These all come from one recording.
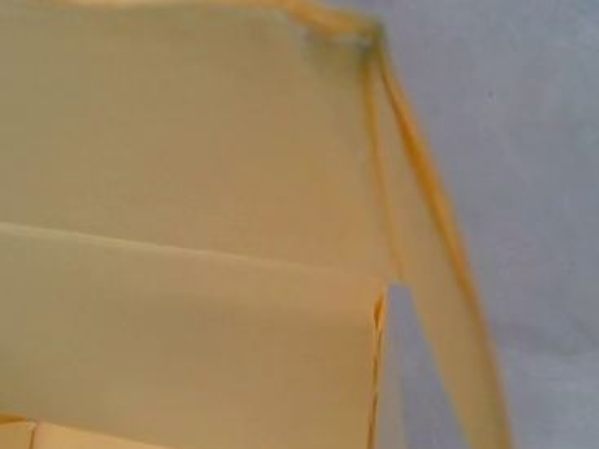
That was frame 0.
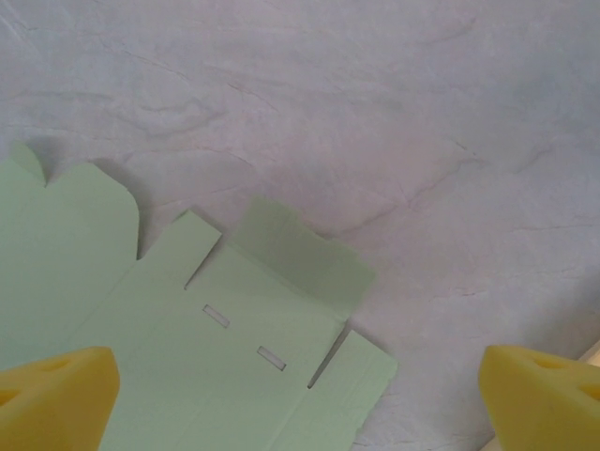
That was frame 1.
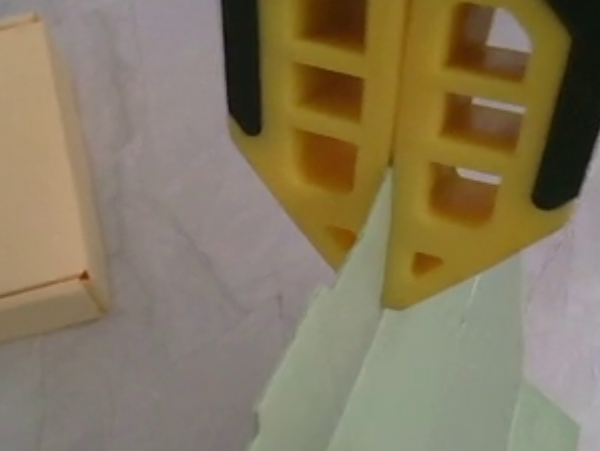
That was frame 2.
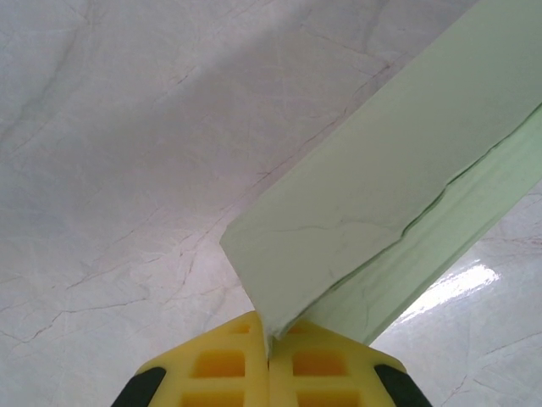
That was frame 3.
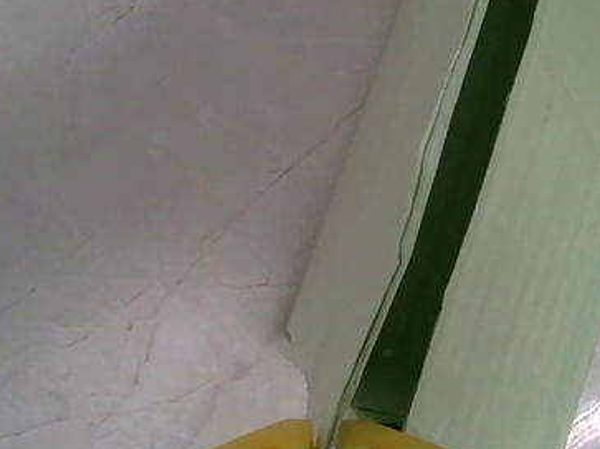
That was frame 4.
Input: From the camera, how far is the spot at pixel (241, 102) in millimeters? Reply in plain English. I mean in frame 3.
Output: 207 millimeters, roughly.
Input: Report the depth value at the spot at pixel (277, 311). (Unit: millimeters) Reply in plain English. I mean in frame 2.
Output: 377 millimeters, roughly.
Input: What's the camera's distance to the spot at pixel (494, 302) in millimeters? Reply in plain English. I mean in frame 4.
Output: Its depth is about 116 millimeters.
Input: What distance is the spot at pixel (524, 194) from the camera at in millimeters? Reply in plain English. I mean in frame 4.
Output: It's roughly 116 millimeters from the lens.
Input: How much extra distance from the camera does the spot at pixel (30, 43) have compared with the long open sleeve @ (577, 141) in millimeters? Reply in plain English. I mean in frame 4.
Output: Depth difference is 110 millimeters.
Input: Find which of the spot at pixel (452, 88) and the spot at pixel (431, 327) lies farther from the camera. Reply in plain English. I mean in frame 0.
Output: The spot at pixel (452, 88) is farther.
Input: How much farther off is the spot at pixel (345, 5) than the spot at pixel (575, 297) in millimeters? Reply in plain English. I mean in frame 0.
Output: 106 millimeters farther.
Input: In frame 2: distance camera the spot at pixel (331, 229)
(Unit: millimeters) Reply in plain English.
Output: About 125 millimeters.
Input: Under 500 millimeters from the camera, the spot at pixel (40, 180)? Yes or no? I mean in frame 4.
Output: yes
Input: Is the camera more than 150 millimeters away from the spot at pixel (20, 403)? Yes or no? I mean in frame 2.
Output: yes
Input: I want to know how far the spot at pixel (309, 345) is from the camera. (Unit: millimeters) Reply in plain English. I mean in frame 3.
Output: Depth: 71 millimeters.
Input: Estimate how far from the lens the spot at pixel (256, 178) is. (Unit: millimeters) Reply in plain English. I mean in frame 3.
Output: About 209 millimeters from the camera.
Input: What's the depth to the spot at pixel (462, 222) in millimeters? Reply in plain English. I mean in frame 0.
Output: Looks like 275 millimeters.
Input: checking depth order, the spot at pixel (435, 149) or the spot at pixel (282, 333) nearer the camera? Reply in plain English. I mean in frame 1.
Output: The spot at pixel (282, 333), by the look of it.
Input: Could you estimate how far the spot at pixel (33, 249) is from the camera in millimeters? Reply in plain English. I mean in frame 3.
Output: Roughly 221 millimeters.
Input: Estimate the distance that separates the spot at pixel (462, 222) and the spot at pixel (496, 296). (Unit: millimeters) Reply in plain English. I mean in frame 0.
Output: ~37 millimeters
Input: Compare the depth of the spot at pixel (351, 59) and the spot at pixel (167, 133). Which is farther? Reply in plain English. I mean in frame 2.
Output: The spot at pixel (167, 133) is the farther one.
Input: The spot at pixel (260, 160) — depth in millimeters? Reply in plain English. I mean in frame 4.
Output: Close to 228 millimeters.
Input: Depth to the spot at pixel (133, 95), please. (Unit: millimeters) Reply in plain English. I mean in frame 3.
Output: 211 millimeters or so.
